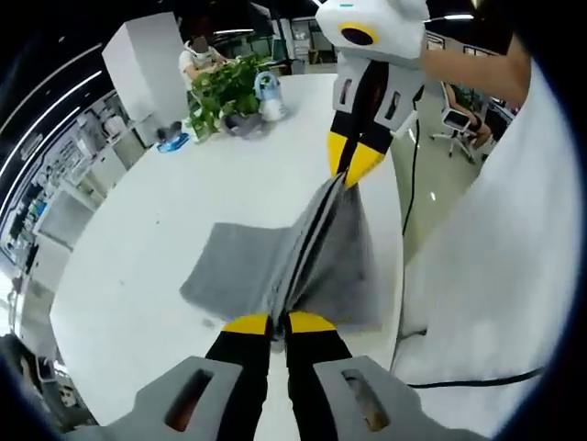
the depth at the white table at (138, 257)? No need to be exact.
40 centimeters

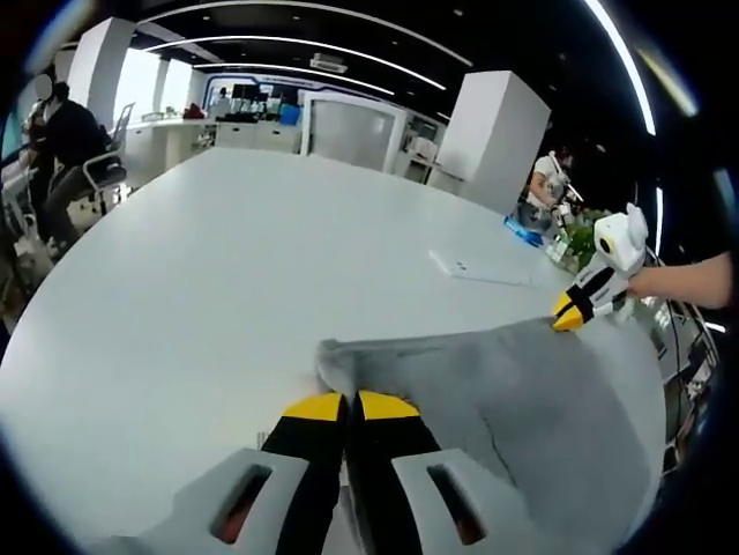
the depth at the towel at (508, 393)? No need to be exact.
15 centimeters

